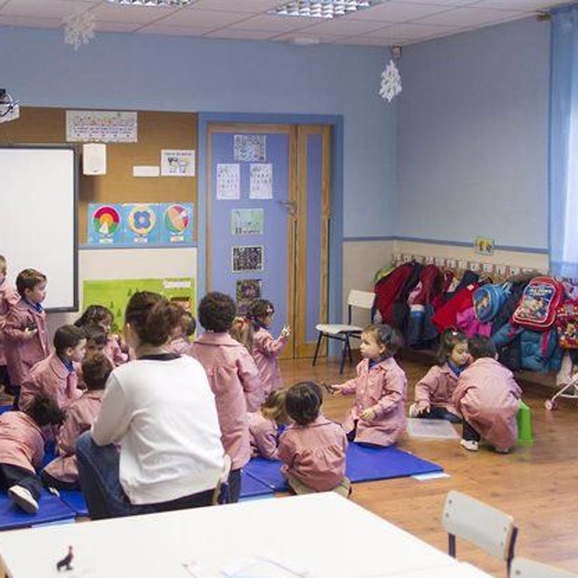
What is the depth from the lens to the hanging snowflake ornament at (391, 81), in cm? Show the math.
Edges: (394, 60), (387, 101)
Physical size parallel to the image plane ≈ 26.0 cm
Size in the image = √((394 - 387)² + (101 - 60)²) = 42 px
Focal length ≈ 1070 px
Depth = focal length · physical size / size in the image = 1070 · 26.0 / 42 = 662.4 cm
